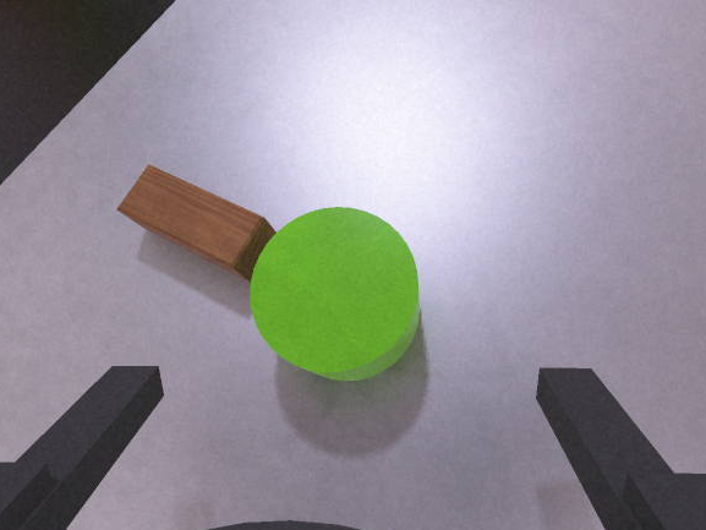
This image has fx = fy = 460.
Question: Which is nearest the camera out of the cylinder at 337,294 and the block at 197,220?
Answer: the cylinder

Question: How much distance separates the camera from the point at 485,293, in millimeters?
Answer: 171 mm

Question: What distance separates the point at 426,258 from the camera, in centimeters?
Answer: 18 cm

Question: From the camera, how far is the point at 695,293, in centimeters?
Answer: 16 cm

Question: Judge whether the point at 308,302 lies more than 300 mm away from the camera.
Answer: no

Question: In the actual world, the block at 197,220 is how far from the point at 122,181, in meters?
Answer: 0.06 m

